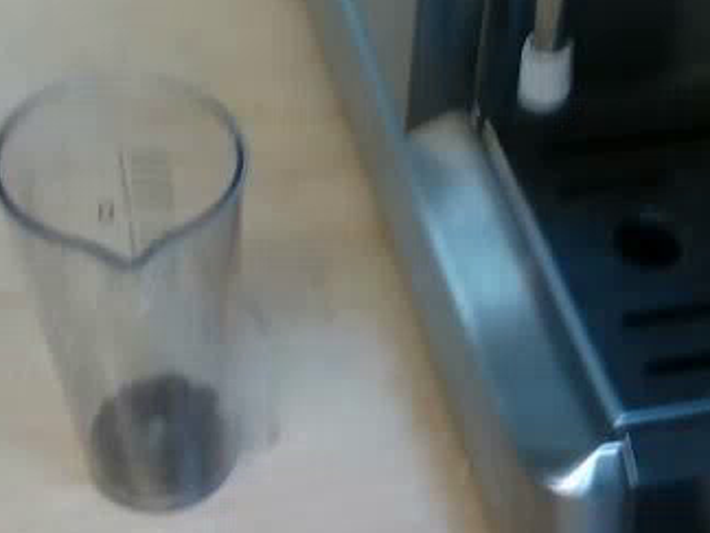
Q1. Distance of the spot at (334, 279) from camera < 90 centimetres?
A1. Yes

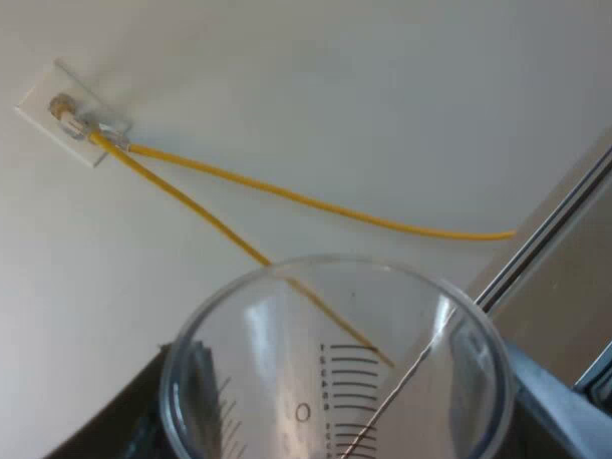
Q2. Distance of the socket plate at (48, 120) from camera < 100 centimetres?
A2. Yes

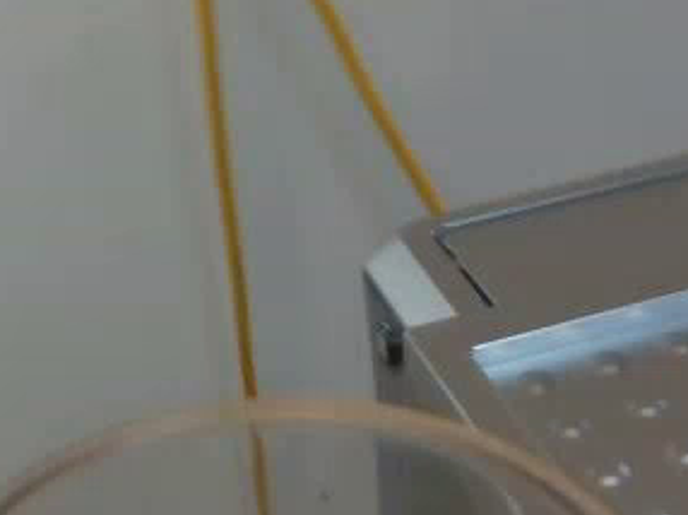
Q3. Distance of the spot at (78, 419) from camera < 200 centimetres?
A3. Yes

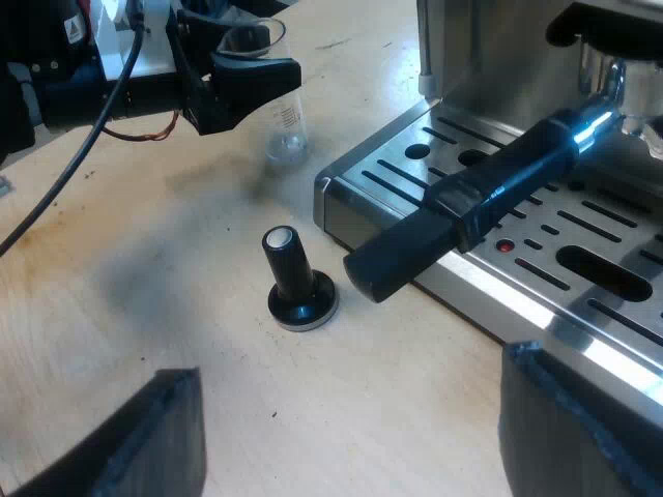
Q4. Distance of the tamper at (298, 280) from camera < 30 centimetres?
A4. No

